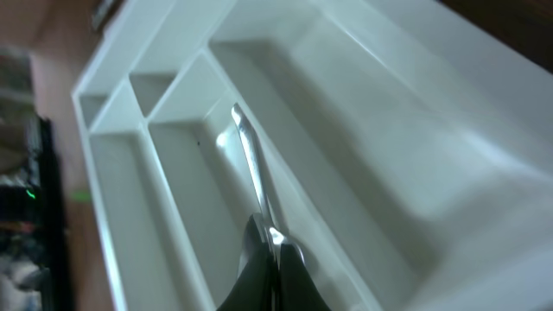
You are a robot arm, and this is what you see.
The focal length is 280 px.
depth to point 501,108 - 11.9 centimeters
more distant of point 360,21 / point 138,269 - point 138,269
sensor-to-point 304,172 distance - 18.8 centimeters
